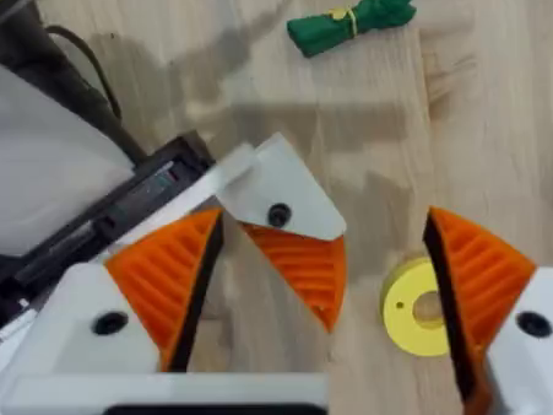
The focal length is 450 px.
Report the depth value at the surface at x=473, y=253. 14.5 cm.
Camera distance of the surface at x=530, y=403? 9.3 cm.
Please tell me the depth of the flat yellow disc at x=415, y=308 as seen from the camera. 40.0 cm.
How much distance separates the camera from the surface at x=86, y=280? 13.4 cm.
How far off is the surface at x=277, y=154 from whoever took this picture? 19.4 cm.
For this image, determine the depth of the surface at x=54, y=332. 11.7 cm.
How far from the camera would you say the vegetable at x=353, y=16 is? 33.2 cm.
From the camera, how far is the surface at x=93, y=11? 35.2 cm.
